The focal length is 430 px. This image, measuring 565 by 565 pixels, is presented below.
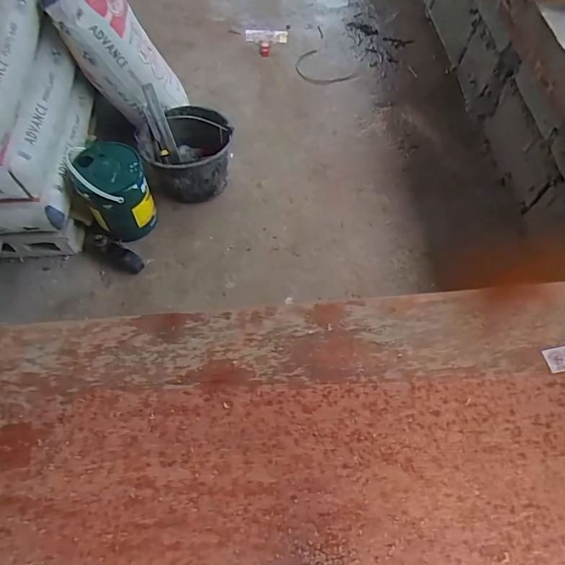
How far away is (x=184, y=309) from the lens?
1131mm

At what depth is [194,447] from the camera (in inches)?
18.13

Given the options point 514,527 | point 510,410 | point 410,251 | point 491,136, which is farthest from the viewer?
point 491,136

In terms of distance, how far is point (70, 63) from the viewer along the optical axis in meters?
1.118

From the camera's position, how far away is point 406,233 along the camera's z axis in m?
1.288

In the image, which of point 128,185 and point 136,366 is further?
point 128,185

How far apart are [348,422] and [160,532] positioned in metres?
0.217

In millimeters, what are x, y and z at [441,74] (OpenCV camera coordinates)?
(621, -812, 1684)

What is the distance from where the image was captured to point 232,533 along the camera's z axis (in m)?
0.419

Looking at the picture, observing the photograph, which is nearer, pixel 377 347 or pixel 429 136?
pixel 377 347

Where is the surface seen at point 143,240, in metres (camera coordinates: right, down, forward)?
(-0.397, -0.120, 1.227)

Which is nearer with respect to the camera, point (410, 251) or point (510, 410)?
point (510, 410)

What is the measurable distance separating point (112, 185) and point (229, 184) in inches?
14.10

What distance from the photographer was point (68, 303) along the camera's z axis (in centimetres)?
113.7

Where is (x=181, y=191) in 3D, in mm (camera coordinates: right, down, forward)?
(-290, -261, 1237)

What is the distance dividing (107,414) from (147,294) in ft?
2.265

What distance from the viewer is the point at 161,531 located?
0.421 metres

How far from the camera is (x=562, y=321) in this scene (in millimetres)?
524

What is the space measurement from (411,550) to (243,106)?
1473 millimetres

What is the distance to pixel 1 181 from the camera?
92.0 centimetres

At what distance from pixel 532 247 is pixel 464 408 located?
88.4 cm

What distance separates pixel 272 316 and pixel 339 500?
216 millimetres

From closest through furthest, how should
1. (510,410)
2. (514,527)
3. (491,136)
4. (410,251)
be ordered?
(514,527)
(510,410)
(410,251)
(491,136)
